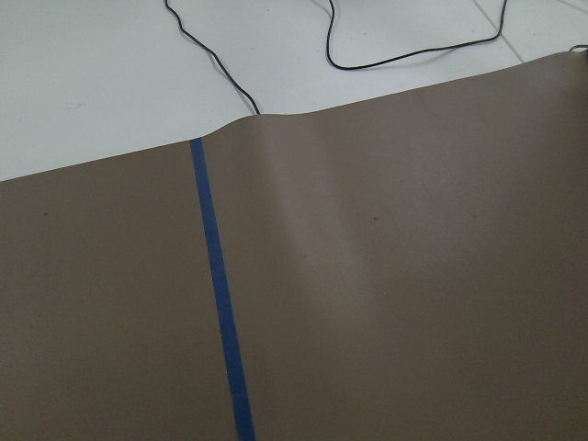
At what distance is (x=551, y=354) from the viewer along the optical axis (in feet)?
0.851

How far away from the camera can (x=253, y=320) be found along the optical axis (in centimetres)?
28.0

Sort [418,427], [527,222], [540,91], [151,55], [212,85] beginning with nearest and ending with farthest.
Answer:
[418,427] < [527,222] < [540,91] < [212,85] < [151,55]

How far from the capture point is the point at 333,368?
0.262 m

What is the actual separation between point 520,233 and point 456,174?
2.51 inches

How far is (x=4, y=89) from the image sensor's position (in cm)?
56.1

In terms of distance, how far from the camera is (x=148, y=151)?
359mm

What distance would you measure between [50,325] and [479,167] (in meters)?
0.330

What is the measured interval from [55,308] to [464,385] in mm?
270

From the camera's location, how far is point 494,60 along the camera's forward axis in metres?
0.550

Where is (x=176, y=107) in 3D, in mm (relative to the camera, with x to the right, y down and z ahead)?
(-146, -144, 531)

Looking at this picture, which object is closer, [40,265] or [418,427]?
[418,427]

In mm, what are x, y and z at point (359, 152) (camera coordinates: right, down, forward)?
(53, -57, 346)

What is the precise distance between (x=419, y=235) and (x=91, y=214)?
0.812ft

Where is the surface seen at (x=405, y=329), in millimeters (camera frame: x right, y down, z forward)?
(71, 68, 272)

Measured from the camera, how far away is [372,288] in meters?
0.287

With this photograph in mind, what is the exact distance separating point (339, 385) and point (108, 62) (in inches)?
20.91

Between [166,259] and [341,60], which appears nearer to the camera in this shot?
[166,259]

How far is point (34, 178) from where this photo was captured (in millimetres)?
351

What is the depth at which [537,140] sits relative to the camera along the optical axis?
1.122 feet

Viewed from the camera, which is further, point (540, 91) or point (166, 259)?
point (540, 91)

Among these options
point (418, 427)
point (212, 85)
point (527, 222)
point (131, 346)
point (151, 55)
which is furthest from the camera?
point (151, 55)

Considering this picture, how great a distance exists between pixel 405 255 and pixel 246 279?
4.39 inches
